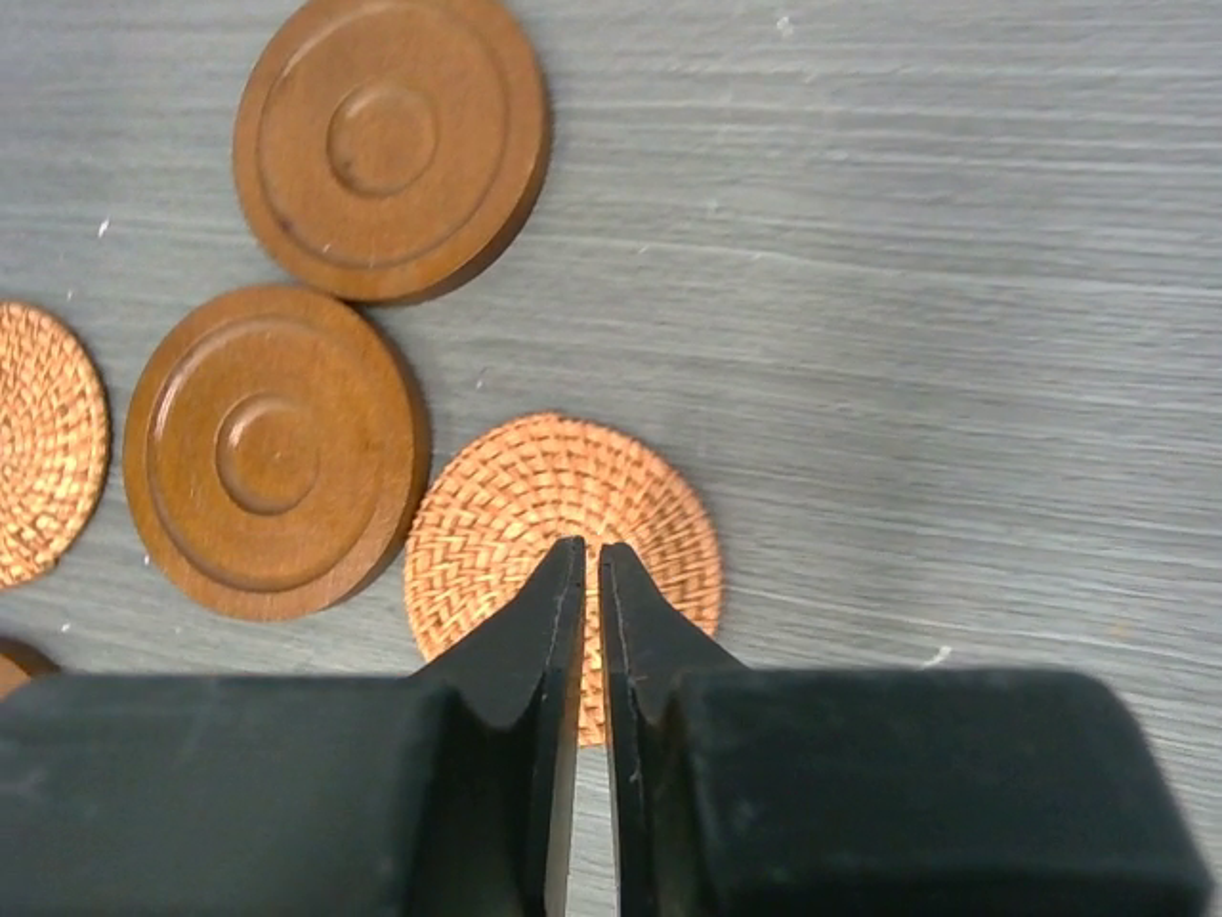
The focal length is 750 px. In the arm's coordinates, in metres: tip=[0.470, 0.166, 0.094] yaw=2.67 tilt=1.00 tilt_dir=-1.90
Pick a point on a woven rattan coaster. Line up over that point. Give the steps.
Woven rattan coaster: pixel (52, 402)
Spot straight below the gripper: (648, 555)
Error right in the picture ~ -0.216 m
Error up in the picture ~ 0.055 m
Picture right, in the arm's axes = (cos(yaw), sin(yaw)) = (cos(2.67), sin(2.67)) = (-0.891, 0.454)
Picture up, in the arm's axes = (-sin(yaw), cos(yaw)) = (-0.454, -0.891)
Move = error right * picture right + error up * picture up = -0.216 * (-0.891, 0.454) + 0.055 * (-0.454, -0.891) = (0.167, -0.147) m
New position = tip + move = (0.470, 0.166) + (0.167, -0.147) = (0.637, 0.019) m
Distance to move = sqrt(0.167**2 + (-0.147)**2) = 0.222 m
Lined up to begin with (within 0.02 m)? 0.222 >= 0.02, so no
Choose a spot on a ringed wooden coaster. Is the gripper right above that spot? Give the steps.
Ringed wooden coaster: pixel (277, 434)
Spot straight below the gripper: (648, 555)
Error right in the picture ~ -0.121 m
Error up in the picture ~ 0.039 m
Picture right, in the arm's axes = (cos(yaw), sin(yaw)) = (cos(2.67), sin(2.67)) = (-0.891, 0.454)
Picture up, in the arm's axes = (-sin(yaw), cos(yaw)) = (-0.454, -0.891)
Move = error right * picture right + error up * picture up = -0.121 * (-0.891, 0.454) + 0.039 * (-0.454, -0.891) = (0.090, -0.090) m
New position = tip + move = (0.470, 0.166) + (0.090, -0.090) = (0.560, 0.076) m
Distance to move = sqrt(0.090**2 + (-0.090)**2) = 0.127 m
Lined up (within 0.02 m)? 0.127 >= 0.02, so no
